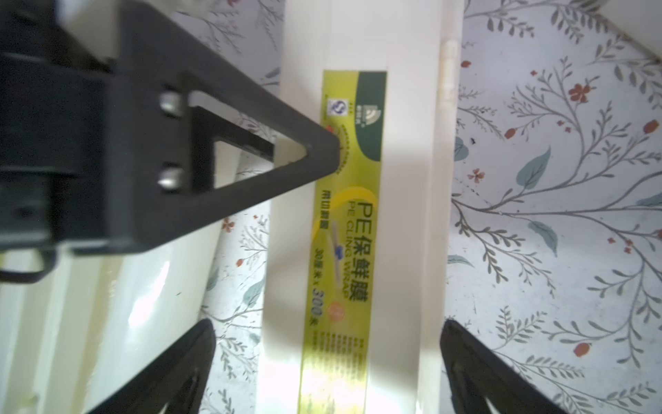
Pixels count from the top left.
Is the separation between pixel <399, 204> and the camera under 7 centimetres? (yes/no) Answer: no
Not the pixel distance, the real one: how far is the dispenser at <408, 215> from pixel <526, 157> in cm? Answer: about 13.9 centimetres
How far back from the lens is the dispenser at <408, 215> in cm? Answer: about 10.3 centimetres
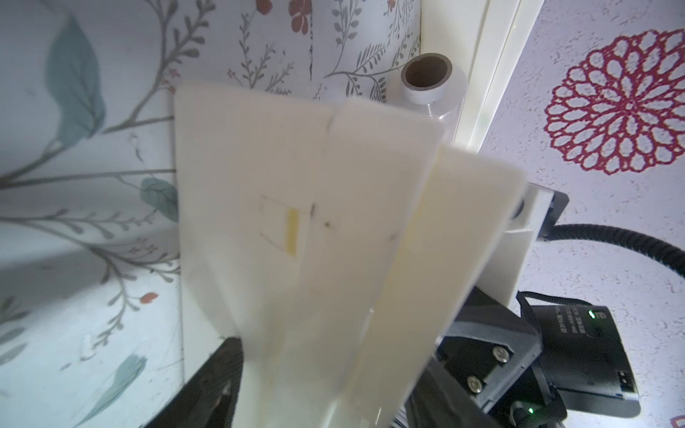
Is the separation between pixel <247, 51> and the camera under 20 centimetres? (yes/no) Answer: yes
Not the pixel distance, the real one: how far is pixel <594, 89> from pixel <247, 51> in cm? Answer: about 63.3 centimetres
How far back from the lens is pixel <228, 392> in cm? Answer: about 7.5 centimetres
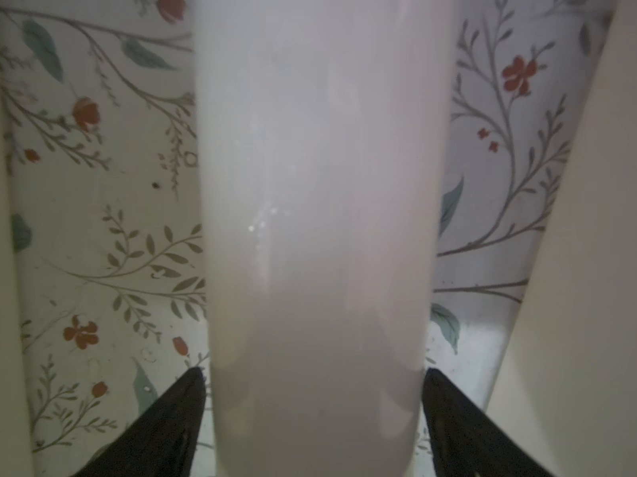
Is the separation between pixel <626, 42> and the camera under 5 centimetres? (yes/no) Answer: no
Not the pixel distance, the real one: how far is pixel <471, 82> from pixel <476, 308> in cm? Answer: about 8.8 centimetres
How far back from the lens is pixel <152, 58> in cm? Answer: about 10.4 centimetres
